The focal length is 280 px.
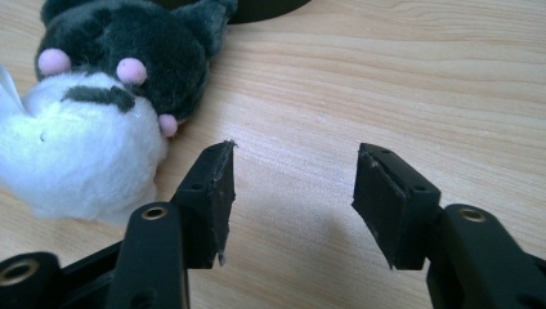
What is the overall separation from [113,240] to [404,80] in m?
0.165

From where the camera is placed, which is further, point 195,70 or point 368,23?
point 368,23

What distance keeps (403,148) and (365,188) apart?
0.181ft

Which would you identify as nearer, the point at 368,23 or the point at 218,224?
the point at 218,224

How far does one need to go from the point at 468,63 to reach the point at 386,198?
0.133 meters

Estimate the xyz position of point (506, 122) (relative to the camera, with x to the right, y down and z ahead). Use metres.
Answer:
(0.119, -0.016, 0.141)

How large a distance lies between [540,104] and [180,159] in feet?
0.614

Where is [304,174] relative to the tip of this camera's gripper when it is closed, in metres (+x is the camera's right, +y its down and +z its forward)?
(0.006, 0.003, 0.018)

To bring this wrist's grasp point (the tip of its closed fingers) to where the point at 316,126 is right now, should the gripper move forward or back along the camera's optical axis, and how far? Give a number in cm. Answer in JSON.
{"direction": "forward", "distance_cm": 3.0}

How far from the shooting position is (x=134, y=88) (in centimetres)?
10.4

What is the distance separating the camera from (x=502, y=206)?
4.76 inches

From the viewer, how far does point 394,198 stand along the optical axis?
0.074 m

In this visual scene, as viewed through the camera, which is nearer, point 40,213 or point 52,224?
point 40,213

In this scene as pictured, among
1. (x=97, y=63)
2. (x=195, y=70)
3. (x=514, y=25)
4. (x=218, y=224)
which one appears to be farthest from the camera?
(x=514, y=25)

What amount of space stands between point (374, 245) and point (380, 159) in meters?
0.046

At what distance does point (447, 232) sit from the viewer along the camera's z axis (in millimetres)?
64

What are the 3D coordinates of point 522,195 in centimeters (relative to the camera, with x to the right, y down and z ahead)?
(11.1, 1.8, 12.3)

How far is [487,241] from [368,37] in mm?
147

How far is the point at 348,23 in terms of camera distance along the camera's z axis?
7.07 inches

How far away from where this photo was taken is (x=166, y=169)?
0.133m

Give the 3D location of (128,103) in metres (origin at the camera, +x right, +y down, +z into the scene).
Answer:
(-0.051, -0.018, 0.099)

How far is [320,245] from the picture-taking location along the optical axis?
0.375 ft

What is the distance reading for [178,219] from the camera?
0.211ft

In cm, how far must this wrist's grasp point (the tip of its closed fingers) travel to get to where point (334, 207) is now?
2.6

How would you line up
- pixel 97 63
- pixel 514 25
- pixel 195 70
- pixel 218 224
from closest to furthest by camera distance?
1. pixel 218 224
2. pixel 97 63
3. pixel 195 70
4. pixel 514 25

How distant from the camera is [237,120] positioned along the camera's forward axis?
14.5 centimetres

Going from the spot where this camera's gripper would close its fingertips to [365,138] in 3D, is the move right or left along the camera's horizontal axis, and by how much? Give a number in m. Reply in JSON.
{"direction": "right", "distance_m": 0.037}
